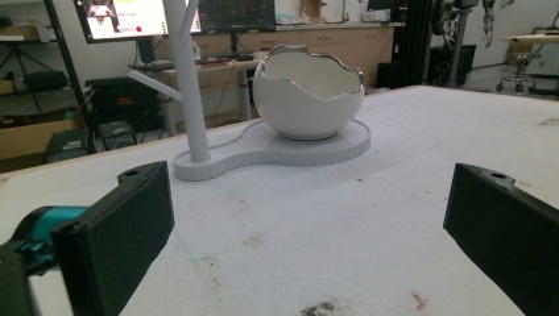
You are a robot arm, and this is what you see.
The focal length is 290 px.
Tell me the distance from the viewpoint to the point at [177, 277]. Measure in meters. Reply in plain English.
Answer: The camera sees the point at [177, 277] at a depth of 0.171 m.
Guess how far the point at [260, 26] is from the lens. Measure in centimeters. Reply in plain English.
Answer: The point at [260, 26] sits 186.0 cm from the camera.
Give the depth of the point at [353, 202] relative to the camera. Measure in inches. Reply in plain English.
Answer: The point at [353, 202] appears at a camera distance of 9.6 in.
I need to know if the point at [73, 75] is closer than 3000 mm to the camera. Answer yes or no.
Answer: Yes.
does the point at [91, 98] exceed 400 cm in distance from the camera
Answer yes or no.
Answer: No.
